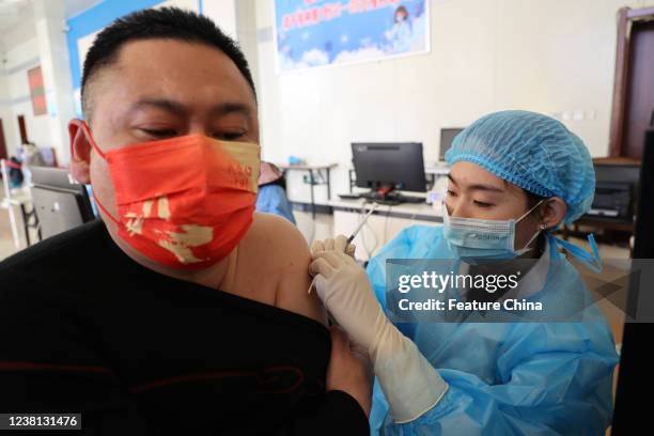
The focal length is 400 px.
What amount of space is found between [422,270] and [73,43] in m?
10.4

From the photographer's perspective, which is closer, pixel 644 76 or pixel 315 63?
pixel 644 76

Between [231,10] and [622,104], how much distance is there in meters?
5.00

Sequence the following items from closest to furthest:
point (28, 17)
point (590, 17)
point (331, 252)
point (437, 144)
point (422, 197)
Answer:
point (331, 252) → point (422, 197) → point (590, 17) → point (437, 144) → point (28, 17)

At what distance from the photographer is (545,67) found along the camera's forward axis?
166 inches

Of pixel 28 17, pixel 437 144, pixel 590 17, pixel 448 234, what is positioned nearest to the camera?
pixel 448 234

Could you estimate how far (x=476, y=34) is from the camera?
15.0ft

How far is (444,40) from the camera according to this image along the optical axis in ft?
15.7

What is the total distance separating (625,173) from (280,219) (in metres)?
3.48

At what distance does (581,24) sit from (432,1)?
162 cm

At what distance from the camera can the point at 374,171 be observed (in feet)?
10.3

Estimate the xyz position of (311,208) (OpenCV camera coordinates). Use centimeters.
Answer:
(-25, -15, 643)

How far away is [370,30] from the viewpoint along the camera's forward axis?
5.20 metres

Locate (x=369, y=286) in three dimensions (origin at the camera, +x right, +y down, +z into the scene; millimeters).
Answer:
(91, 149, 867)

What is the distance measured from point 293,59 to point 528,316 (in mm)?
5742

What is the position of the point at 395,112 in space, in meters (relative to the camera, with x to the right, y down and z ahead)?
(0.91, -1.40, 5.33)

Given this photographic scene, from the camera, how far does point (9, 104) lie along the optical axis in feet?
39.6

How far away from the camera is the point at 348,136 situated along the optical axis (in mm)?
5797

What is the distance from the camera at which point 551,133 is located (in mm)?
1012

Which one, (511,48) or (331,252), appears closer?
(331,252)

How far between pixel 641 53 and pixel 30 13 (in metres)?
10.8

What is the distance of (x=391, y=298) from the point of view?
44.5 inches

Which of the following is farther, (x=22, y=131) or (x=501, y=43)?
(x=22, y=131)
